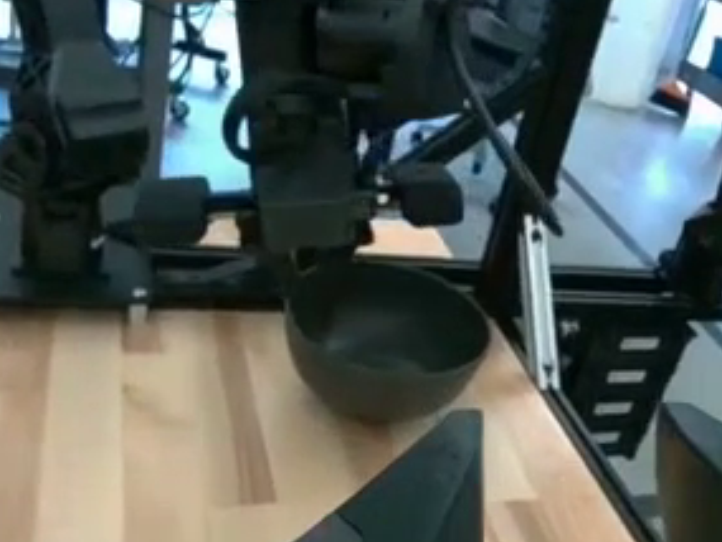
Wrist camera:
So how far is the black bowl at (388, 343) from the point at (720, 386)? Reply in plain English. 209.4 centimeters or so.
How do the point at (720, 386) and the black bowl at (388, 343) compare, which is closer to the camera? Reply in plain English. The black bowl at (388, 343) is in front.
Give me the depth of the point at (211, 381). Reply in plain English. 61.1 centimeters, roughly.
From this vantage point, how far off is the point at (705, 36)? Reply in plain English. I'd say 490.1 centimeters.
